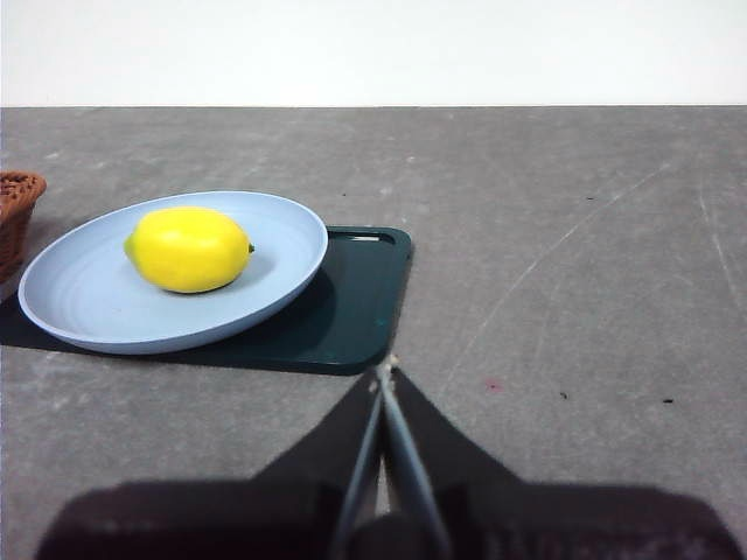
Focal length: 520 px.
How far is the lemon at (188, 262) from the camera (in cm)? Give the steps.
Actual size ≈ 5.7 cm
Edges: (188, 207), (188, 293)
Apparent size = 293 - 207 = 86 px
Distance from the camera = focal length · actual size / apparent size = 520 · 5.7 / 86 = 34.5 cm
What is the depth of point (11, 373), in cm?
31.4
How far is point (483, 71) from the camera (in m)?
0.692
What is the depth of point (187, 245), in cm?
33.2
